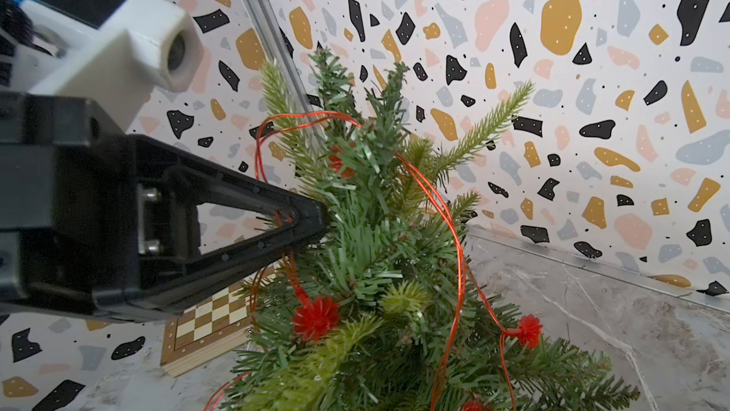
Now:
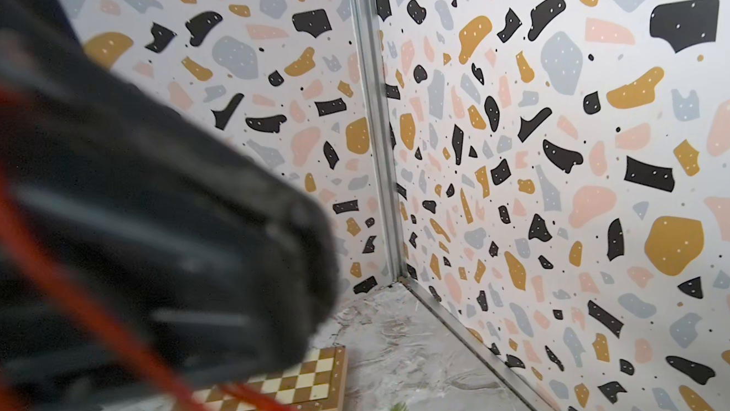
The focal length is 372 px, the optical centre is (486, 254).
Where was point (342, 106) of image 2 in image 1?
[224, 18]
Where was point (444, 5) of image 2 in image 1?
out of view
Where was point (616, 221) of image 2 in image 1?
[514, 25]
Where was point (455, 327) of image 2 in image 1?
hidden
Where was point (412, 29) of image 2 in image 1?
out of view
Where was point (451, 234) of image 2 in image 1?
hidden
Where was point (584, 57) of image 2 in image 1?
out of view
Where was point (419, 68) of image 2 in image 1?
out of view
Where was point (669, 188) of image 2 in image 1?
out of view
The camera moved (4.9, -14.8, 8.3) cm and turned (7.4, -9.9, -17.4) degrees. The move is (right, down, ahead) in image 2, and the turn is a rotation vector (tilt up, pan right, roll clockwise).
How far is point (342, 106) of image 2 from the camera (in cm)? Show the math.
In image 1: (224, 18)
Lens distortion: small, but non-square pixels can throw off triangulation
Depth ≈ 69.1 cm
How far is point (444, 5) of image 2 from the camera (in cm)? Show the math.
In image 1: out of view, so can't triangulate
Depth ≈ 51.4 cm
